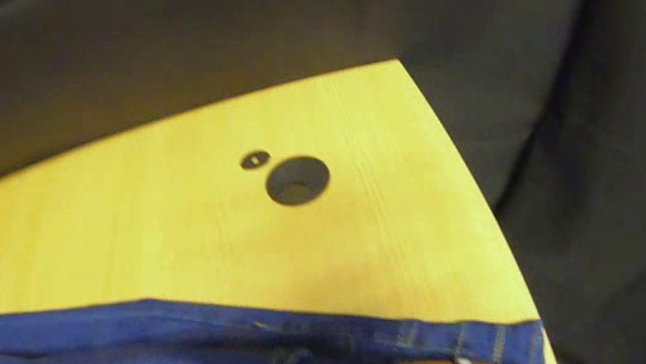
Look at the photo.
Prompt: Say whether the waist at column 359, row 353 is located less than 20 inches from the camera that shot this.
Response: yes

Prompt: I'd like to know which is nearer the camera: the spot at column 173, row 342 or the larger at column 297, row 180.
Response: The spot at column 173, row 342 is in front.

Prompt: How far does the camera sit from the spot at column 294, row 335?
Response: Its depth is about 9.2 inches.

Prompt: Given the spot at column 509, row 363 and the spot at column 365, row 239, return the one closer to the camera.
Response: The closer one is the spot at column 509, row 363.

